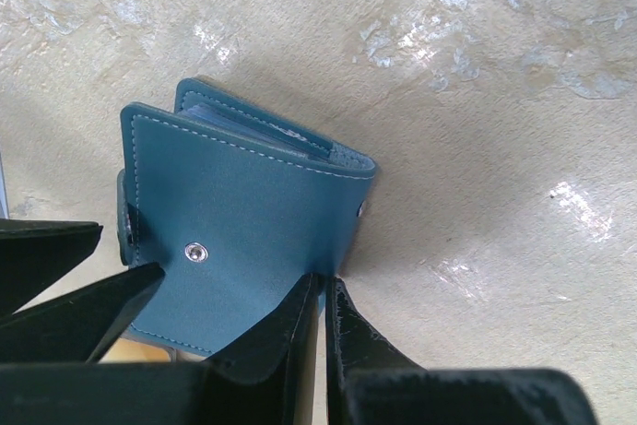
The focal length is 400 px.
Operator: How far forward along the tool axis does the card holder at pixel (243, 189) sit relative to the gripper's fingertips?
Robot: 1.2 centimetres.
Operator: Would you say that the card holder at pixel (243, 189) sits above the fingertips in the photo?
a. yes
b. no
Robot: a
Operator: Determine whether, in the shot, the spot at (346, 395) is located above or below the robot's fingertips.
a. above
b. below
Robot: b
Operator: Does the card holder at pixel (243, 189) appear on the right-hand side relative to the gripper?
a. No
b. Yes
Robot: a
